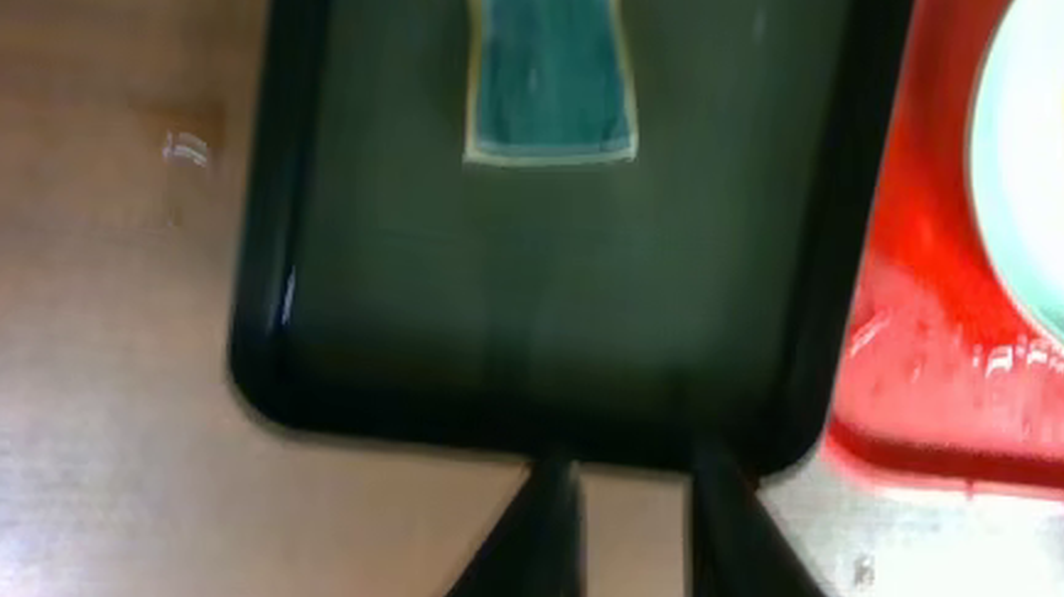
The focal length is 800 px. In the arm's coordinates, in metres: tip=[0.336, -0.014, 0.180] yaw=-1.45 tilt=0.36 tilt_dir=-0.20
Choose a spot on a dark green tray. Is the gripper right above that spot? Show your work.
Dark green tray: pixel (581, 310)
Going straight down, the gripper lands at: (573, 234)
Offset right in the image: about 0.003 m
Offset up in the image: about -0.028 m
Image right, in the arm's axes = (cos(yaw), sin(yaw)) = (cos(-1.45), sin(-1.45)) = (0.121, -0.993)
Image up, in the arm's axes = (-sin(yaw), cos(yaw)) = (0.993, 0.121)
Move = offset right * image right + offset up * image up = 0.003 * (0.121, -0.993) + (-0.028) * (0.993, 0.121) = (-0.027, -0.006) m
Goal = tip + move = (0.336, -0.014) + (-0.027, -0.006) = (0.309, -0.020) m
Length of the move = sqrt((-0.027)^2 + (-0.006)^2) = 0.028 m
Lined up (within 0.02 m)? 0.028 >= 0.02, so no
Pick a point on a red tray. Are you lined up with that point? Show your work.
Red tray: pixel (969, 413)
Going straight down, the gripper lands at: (573, 234)
Offset right in the image: about 0.154 m
Offset up in the image: about -0.073 m
Image right, in the arm's axes = (cos(yaw), sin(yaw)) = (cos(-1.45), sin(-1.45)) = (0.121, -0.993)
Image up, in the arm's axes = (-sin(yaw), cos(yaw)) = (0.993, 0.121)
Move = offset right * image right + offset up * image up = 0.154 * (0.121, -0.993) + (-0.073) * (0.993, 0.121) = (-0.054, -0.162) m
Goal = tip + move = (0.336, -0.014) + (-0.054, -0.162) = (0.282, -0.176) m
Length of the move = sqrt((-0.054)^2 + (-0.162)^2) = 0.171 m
Lined up (within 0.02 m)? 0.171 >= 0.02, so no
